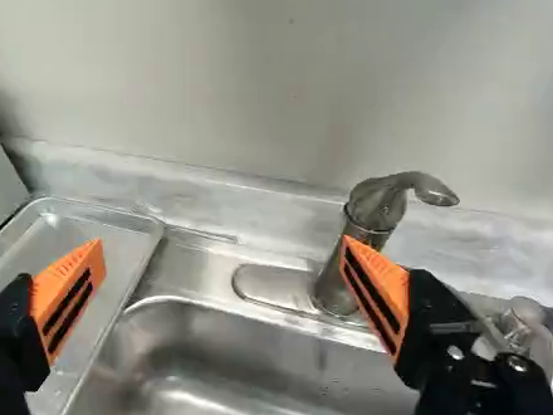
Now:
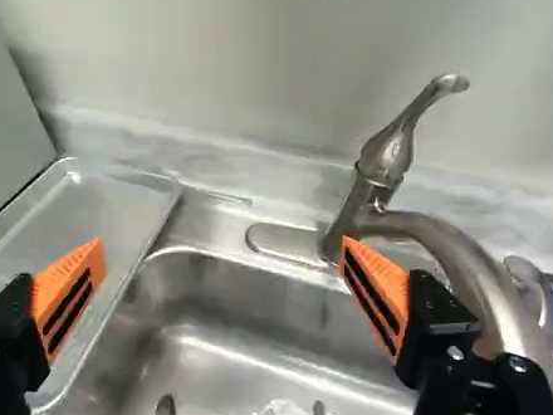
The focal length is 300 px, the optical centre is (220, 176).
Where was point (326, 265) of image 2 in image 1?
[319, 313]
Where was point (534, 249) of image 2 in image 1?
[540, 283]
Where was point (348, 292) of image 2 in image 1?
[345, 342]
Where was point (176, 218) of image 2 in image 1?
[158, 261]
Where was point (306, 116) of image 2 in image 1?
[290, 151]
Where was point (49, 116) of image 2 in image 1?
[18, 155]
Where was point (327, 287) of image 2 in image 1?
[322, 337]
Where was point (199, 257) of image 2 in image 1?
[182, 305]
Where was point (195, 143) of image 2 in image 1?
[176, 181]
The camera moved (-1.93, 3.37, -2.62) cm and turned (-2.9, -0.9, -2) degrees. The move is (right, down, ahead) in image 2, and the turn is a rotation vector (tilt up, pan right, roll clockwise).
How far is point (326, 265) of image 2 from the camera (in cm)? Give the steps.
In image 1: (319, 313)
Lens distortion: small
Without the rotation = (319, 313) rotated by (2.9, 0.9, 2) degrees = (318, 299)
Parallax in y = 299 - 265 = 34 px
Pixels from centre = 299 - 176 = 123 px
Depth = (focal length * move down - pixels from centre * move ahead) / parallax = (300 * 3.37 - 123 * (-2.62)) / 34 = (1011 - (-322.26)) / 34 = 1333.26 / 34 = 39.2 cm
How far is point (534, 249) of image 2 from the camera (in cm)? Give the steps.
In image 1: (540, 283)
Lens distortion: too large to triangulate
Depth: about 40.5 cm
